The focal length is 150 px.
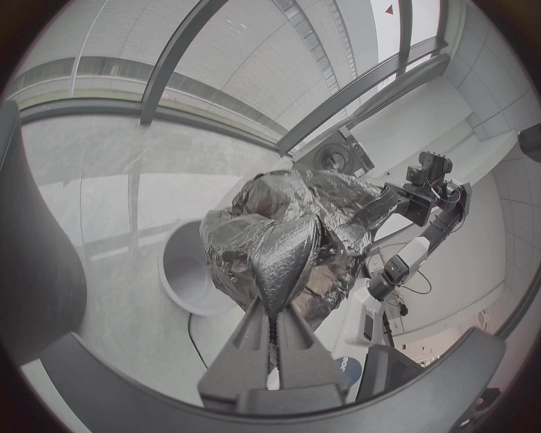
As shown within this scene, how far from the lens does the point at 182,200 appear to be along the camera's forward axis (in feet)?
1.84

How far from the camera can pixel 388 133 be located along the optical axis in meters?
1.36

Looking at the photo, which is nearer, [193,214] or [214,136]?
[193,214]

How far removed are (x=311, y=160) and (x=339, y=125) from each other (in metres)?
0.57

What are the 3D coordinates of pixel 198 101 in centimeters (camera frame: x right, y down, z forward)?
(-45.7, -73.5, 71.7)

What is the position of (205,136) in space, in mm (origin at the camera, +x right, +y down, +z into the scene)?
(-442, -553, 866)

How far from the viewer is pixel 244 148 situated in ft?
3.83

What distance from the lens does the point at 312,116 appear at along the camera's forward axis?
1396 millimetres

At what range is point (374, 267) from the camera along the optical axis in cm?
190.2

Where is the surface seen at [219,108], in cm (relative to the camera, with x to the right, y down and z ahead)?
(-36.2, -77.0, 85.2)

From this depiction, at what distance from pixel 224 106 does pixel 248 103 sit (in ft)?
0.66

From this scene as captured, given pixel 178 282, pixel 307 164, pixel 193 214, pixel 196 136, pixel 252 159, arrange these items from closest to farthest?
pixel 178 282
pixel 193 214
pixel 196 136
pixel 252 159
pixel 307 164

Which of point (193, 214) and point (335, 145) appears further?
point (335, 145)

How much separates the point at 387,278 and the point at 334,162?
1.57 m

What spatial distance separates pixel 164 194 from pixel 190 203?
0.12 m

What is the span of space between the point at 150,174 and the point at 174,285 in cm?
45.1

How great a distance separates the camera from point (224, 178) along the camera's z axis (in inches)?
32.30

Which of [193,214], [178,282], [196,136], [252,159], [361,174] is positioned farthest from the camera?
[361,174]

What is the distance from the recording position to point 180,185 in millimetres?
583

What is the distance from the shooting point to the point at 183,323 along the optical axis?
1.177 ft

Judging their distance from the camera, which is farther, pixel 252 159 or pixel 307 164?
pixel 307 164

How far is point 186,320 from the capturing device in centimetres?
36.8

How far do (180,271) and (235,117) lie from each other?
1134mm
